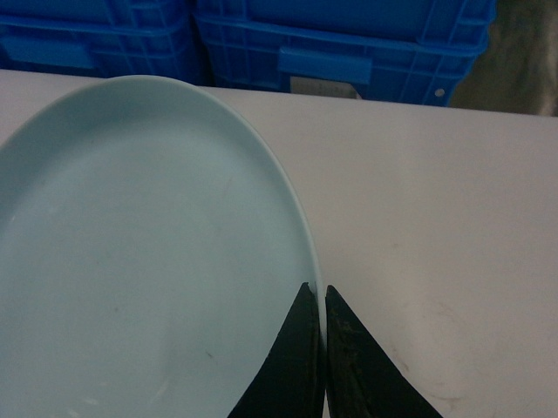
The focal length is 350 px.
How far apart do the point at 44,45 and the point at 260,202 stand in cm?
42.3

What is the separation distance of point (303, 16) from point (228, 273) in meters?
0.340

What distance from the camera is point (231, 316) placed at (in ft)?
0.379

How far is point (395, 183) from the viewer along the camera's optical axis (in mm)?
323

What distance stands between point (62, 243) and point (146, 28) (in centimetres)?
30.8

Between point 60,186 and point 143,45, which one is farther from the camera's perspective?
point 143,45

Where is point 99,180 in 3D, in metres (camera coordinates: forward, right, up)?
(0.148, -0.078, 0.015)

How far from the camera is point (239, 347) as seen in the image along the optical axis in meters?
0.112

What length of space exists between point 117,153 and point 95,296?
59 mm

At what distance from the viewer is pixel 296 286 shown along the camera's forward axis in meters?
0.106

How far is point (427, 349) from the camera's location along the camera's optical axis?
24.1 centimetres

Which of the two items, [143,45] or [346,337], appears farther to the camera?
[143,45]

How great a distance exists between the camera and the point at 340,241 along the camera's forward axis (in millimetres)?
287

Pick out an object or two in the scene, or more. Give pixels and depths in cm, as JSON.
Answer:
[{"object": "blue tray", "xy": [148, 243], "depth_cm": 13.3}]

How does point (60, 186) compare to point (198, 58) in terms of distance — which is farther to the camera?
point (198, 58)

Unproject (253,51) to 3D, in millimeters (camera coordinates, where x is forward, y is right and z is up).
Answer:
(406, -36, 193)

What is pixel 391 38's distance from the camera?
367 millimetres

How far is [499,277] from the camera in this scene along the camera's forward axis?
0.889 ft
